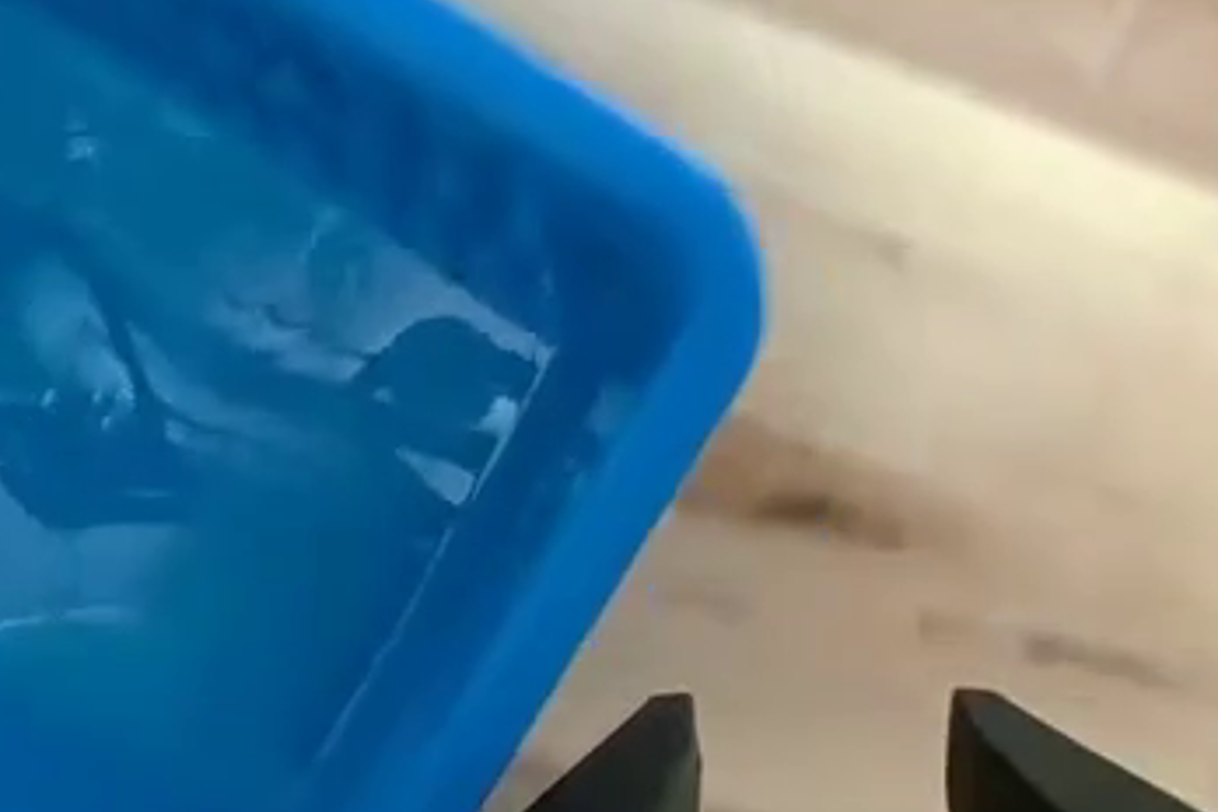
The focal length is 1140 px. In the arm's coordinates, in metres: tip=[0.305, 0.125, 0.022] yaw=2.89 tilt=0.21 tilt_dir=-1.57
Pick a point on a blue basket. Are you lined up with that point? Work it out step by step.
Blue basket: pixel (180, 320)
Going straight down, the gripper lands at: (814, 649)
Error right in the picture ~ -0.077 m
Error up in the picture ~ 0.041 m
Picture right, in the arm's axes = (cos(yaw), sin(yaw)) = (cos(2.89), sin(2.89)) = (-0.969, 0.249)
Picture up, in the arm's axes = (-sin(yaw), cos(yaw)) = (-0.249, -0.969)
Move = error right * picture right + error up * picture up = -0.077 * (-0.969, 0.249) + 0.041 * (-0.249, -0.969) = (0.064, -0.059) m
Goal = tip + move = (0.305, 0.125) + (0.064, -0.059) = (0.369, 0.066) m
Distance to move = sqrt(0.064**2 + (-0.059)**2) = 0.087 m
Lined up (within 0.02 m)? 0.087 >= 0.02, so no
